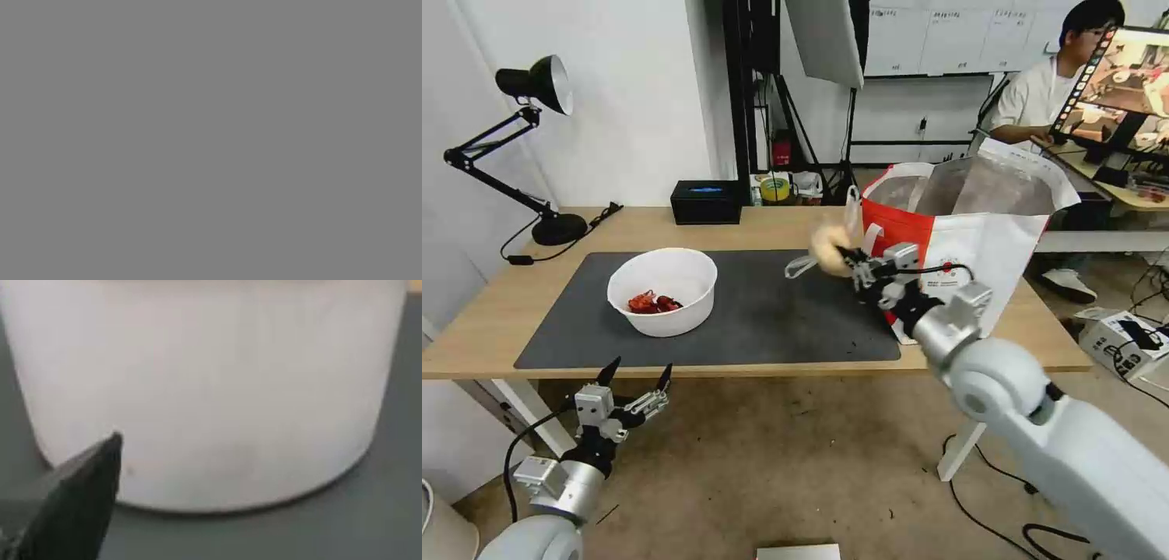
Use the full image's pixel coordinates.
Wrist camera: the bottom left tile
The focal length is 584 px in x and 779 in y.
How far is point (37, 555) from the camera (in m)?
0.10
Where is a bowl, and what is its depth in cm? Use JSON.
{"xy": [195, 327], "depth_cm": 22.6}
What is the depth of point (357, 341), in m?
0.26
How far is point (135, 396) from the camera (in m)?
0.24
